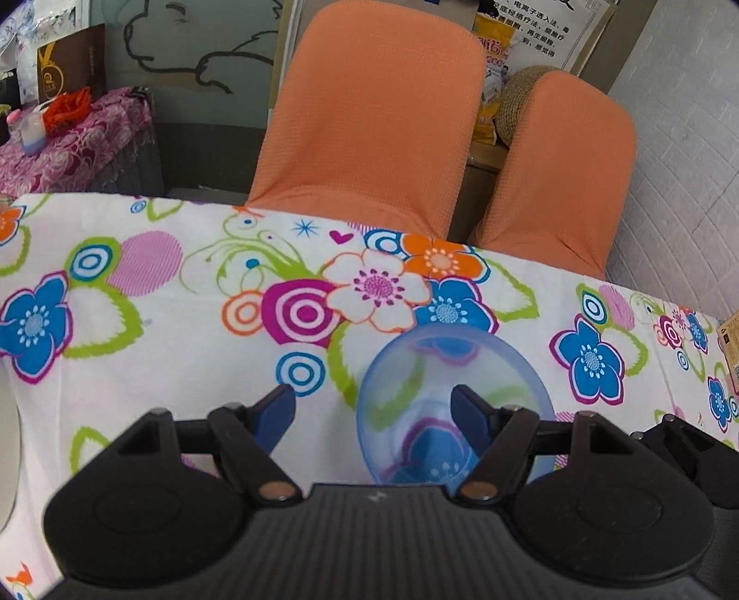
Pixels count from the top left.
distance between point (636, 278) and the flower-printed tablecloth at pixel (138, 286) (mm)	1068
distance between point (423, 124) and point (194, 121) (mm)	973
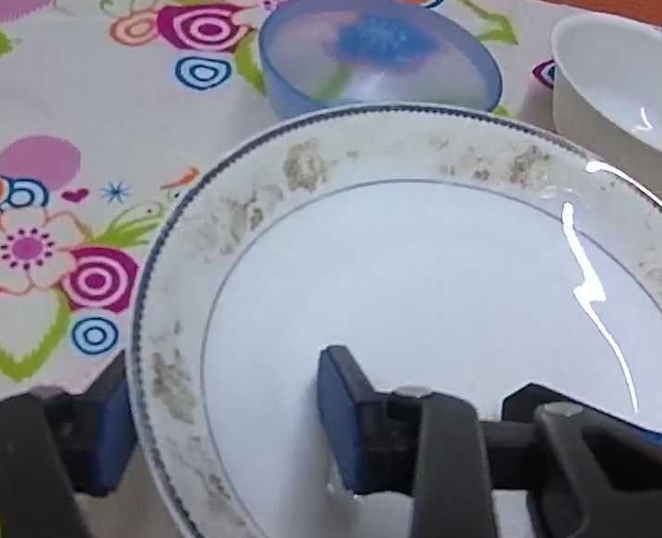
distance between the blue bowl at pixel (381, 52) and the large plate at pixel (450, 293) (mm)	148
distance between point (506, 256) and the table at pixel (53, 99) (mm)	206
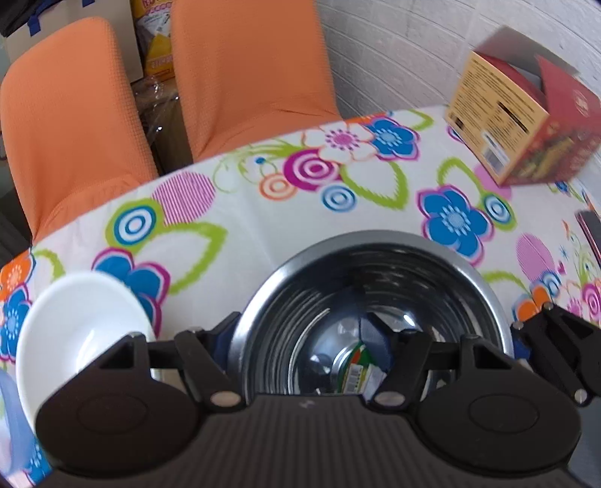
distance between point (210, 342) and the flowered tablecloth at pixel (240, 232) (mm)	113
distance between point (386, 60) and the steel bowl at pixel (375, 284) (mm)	693
